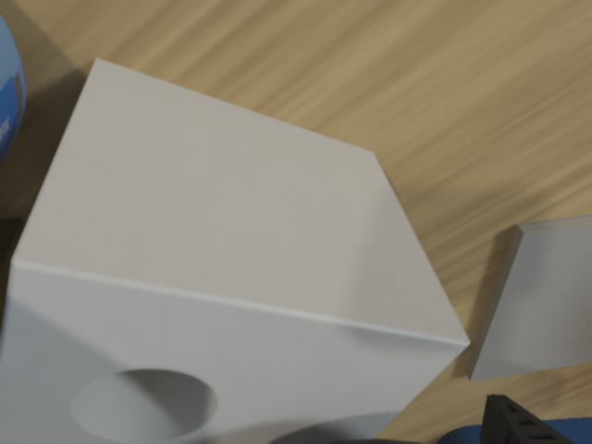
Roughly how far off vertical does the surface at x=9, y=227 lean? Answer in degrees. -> 0
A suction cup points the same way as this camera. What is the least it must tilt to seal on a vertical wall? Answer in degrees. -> 49
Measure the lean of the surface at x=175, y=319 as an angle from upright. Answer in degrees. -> 90
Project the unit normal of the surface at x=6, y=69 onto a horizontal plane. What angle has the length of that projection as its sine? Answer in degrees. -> 90
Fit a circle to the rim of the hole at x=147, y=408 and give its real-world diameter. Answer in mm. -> 24
